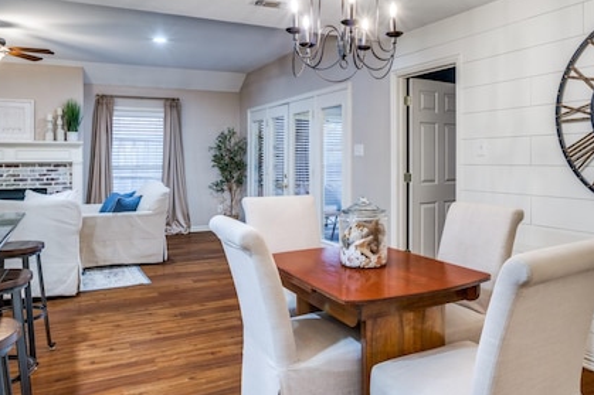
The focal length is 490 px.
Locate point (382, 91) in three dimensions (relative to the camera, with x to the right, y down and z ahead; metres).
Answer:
(0.80, -0.99, 4.49)

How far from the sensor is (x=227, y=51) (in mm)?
6278

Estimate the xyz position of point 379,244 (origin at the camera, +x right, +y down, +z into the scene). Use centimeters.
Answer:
(38, 21, 226)

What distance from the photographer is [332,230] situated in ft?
18.9

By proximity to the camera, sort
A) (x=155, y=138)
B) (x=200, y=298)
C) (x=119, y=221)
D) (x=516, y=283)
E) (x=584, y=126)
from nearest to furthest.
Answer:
(x=516, y=283), (x=584, y=126), (x=200, y=298), (x=119, y=221), (x=155, y=138)

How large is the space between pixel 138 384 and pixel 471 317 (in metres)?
1.81

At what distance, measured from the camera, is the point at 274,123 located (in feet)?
23.0

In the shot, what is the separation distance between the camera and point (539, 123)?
3.03 meters

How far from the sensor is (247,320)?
2165mm

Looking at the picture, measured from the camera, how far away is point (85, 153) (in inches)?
299

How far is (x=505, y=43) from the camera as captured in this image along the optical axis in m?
3.23

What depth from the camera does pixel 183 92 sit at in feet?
26.4

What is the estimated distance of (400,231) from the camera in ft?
14.3

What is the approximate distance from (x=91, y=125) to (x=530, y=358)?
24.1 ft

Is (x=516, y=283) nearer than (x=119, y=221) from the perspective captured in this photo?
Yes

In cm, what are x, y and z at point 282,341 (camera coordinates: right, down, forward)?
(-5, 53, 188)

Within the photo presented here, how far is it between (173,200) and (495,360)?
7093 mm

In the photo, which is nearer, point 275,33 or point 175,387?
point 175,387

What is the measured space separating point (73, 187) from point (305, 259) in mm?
5476

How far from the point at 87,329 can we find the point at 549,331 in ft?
10.7

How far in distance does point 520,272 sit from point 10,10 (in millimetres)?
4914

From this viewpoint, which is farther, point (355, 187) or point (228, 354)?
point (355, 187)

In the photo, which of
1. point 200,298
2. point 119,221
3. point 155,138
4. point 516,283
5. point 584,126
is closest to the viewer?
point 516,283
